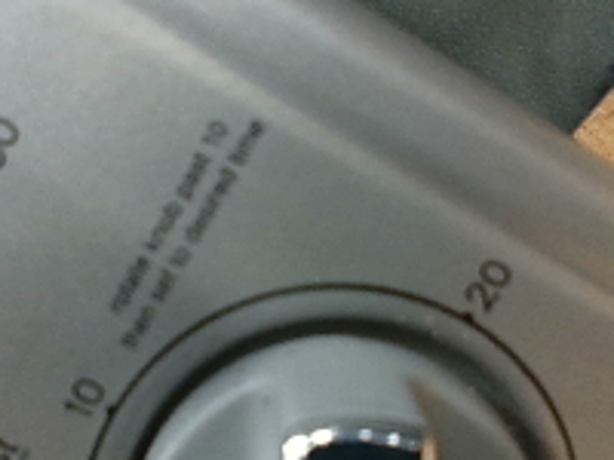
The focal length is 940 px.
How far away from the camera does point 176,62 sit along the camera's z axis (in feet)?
0.242

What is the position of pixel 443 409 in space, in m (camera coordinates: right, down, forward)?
(0.011, 0.014, 0.076)

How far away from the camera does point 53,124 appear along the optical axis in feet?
0.242

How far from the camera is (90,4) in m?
0.073

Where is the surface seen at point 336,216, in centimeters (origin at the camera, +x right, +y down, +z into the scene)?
(0.2, -0.1, 7.7)

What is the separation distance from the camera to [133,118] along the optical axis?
0.074m

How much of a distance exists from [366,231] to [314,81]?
0.013 m

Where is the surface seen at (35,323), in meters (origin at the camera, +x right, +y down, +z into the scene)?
(-0.022, 0.008, 0.076)

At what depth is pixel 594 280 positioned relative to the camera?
0.261 ft

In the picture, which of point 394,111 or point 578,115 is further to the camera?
point 578,115

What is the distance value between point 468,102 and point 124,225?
1.16 inches

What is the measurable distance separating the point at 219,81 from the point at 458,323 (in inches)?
1.11

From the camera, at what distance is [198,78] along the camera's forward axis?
0.074 meters

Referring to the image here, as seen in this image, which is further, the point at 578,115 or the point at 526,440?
the point at 578,115

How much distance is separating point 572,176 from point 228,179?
0.093ft

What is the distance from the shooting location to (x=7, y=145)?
74 millimetres

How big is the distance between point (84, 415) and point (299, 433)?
0.78 inches

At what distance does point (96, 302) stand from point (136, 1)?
0.024 metres

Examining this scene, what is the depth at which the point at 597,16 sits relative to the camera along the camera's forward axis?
1.105 feet

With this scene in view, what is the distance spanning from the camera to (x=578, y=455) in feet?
0.269
